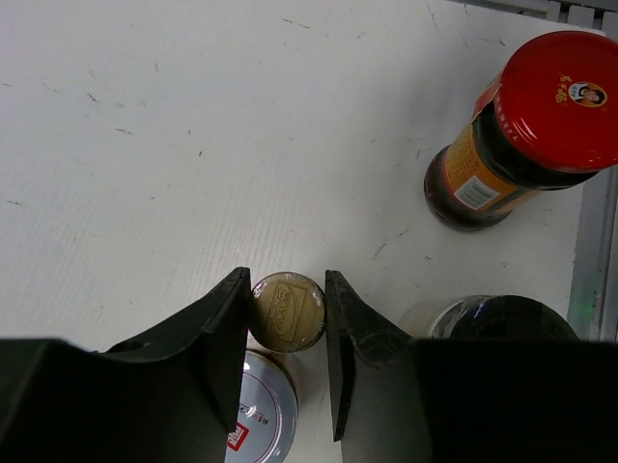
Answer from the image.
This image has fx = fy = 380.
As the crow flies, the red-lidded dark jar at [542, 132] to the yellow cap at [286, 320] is 13.2 centimetres.
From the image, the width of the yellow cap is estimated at 2.5 centimetres.
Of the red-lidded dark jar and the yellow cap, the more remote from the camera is the red-lidded dark jar.
